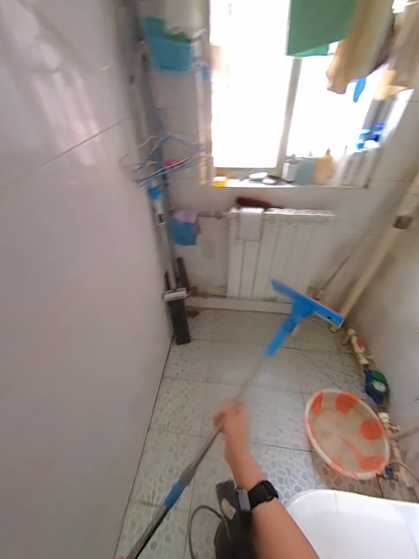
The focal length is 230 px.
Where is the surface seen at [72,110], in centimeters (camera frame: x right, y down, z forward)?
(-72.4, -89.0, 122.7)

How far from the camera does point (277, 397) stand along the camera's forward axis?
1438 millimetres

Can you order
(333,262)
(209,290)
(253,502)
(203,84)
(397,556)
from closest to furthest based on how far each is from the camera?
(253,502) < (397,556) < (203,84) < (333,262) < (209,290)

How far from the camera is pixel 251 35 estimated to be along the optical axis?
3.740ft

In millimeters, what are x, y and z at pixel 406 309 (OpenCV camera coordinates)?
(993, 150, 1171)

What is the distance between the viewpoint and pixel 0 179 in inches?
17.98

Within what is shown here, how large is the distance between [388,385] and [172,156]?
1.600 m

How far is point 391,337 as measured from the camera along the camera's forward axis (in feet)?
4.115

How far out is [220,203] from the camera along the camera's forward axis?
1389 mm

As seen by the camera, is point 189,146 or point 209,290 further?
point 209,290

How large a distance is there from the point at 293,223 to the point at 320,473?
1.263 metres

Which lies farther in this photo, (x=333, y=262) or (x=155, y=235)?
(x=333, y=262)

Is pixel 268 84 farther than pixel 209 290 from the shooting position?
No

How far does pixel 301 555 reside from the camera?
0.299 meters

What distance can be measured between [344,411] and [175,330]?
1.105 m

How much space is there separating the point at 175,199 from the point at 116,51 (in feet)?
1.808

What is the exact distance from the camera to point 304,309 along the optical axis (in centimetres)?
55.6

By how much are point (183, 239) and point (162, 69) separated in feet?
2.384

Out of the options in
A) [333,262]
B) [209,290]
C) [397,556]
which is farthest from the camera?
[209,290]

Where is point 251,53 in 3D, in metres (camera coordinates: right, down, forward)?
(0.214, -1.150, 1.183)

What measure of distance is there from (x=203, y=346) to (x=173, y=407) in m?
0.434

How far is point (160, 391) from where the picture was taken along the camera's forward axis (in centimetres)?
146.8

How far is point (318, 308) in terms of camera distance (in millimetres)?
532
